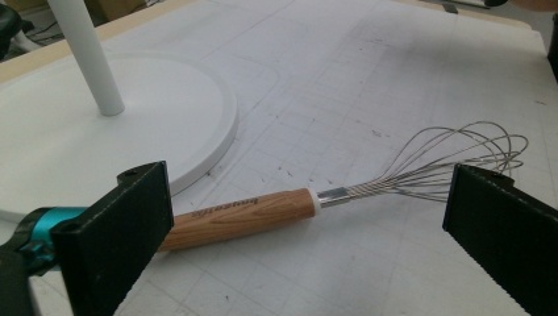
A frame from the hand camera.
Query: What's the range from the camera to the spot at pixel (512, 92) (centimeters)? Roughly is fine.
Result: 32 centimeters
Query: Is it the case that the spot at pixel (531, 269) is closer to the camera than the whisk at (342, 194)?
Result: Yep
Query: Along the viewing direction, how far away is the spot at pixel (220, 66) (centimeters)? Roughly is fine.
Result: 32 centimeters
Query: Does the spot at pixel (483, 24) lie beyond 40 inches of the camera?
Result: Nope
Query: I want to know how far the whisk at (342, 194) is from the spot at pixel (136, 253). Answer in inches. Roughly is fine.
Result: 6 inches
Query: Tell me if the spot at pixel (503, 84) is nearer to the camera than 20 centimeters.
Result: Nope
